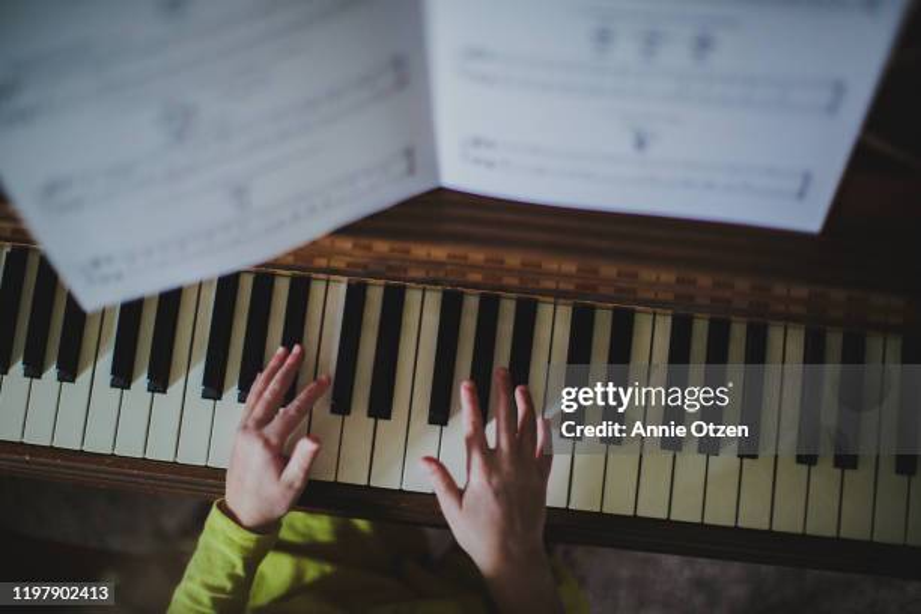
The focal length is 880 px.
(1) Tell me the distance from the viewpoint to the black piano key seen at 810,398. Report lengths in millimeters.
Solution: 606
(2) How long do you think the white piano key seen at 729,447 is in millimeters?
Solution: 142
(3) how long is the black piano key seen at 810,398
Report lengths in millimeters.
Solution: 94
